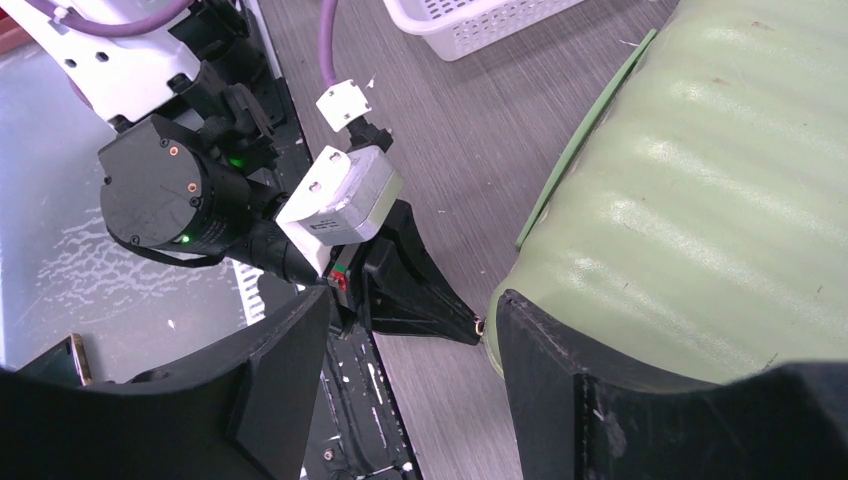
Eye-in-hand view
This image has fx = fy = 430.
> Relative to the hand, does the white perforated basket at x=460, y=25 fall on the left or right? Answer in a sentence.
Horizontally, the white perforated basket is offset from the gripper to the right.
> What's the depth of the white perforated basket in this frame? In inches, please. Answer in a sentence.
Seen from the camera, the white perforated basket lies at a depth of 16.5 in.
